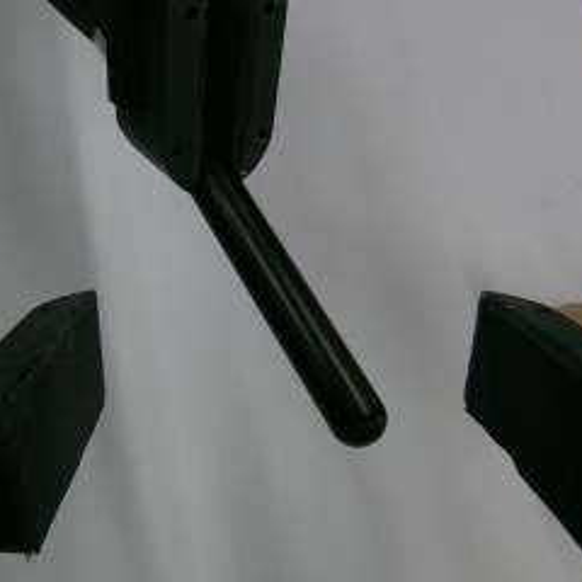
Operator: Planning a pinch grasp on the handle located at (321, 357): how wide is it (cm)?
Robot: 1.1 centimetres
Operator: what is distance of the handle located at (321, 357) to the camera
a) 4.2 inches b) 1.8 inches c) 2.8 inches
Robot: a
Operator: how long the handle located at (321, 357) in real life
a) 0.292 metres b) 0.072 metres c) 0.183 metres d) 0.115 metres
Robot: b
